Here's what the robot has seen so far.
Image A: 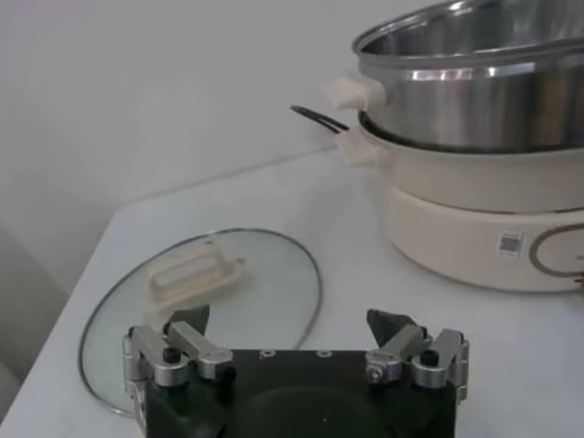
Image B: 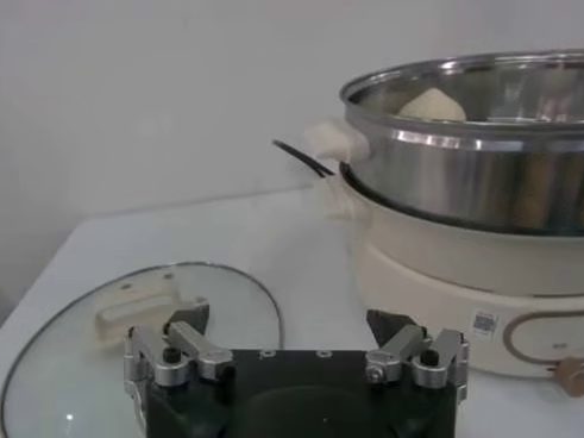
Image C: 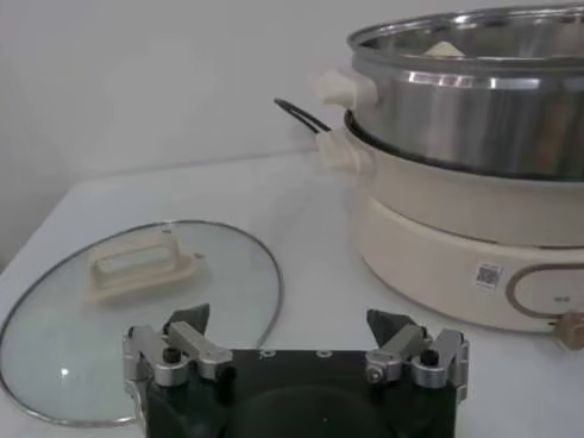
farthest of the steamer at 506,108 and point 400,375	The steamer at 506,108.
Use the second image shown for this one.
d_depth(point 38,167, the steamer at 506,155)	375 millimetres.
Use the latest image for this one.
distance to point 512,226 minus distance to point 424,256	-49 millimetres.
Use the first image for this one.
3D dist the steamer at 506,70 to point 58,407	466 millimetres.
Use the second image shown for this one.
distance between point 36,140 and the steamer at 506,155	655 millimetres.
